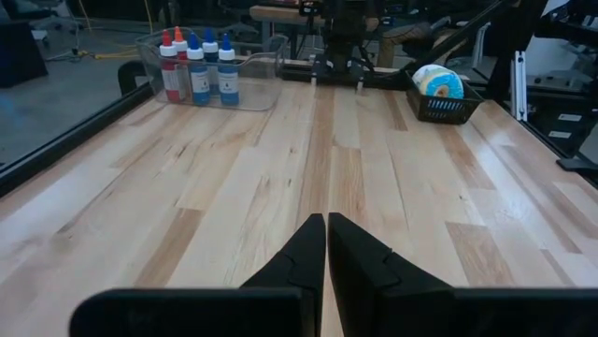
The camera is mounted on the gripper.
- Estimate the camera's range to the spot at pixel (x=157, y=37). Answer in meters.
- 0.561m.
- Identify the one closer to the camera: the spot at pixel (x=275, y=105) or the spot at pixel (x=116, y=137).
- The spot at pixel (x=116, y=137).
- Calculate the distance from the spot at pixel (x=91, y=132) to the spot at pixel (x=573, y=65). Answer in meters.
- 5.317m.
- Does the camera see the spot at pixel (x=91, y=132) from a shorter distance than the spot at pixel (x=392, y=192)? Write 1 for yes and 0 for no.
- 0
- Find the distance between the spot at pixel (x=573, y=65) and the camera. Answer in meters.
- 3.883m.
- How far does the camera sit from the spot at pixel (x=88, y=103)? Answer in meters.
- 2.678m.
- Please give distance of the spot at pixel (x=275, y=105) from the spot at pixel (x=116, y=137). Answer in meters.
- 0.278m.
